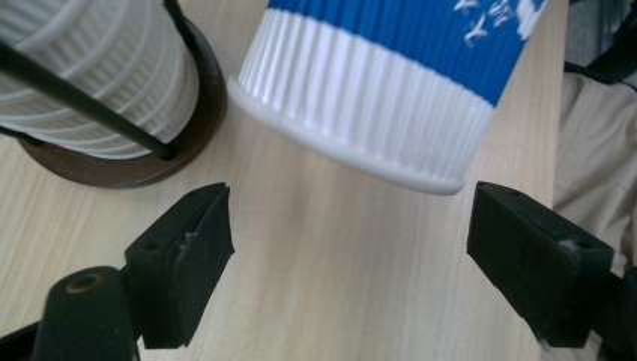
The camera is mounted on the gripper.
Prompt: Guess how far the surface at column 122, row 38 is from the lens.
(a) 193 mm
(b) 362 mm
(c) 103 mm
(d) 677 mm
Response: (c) 103 mm

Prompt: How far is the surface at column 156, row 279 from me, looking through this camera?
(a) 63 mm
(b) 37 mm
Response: (a) 63 mm

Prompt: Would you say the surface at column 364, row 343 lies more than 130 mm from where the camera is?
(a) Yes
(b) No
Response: (a) Yes

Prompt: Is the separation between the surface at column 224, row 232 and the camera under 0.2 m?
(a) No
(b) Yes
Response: (b) Yes

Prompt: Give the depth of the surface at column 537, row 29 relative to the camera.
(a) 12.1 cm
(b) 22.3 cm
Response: (b) 22.3 cm

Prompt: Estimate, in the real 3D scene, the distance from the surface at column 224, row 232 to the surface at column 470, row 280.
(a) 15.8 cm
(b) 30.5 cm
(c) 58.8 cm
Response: (a) 15.8 cm

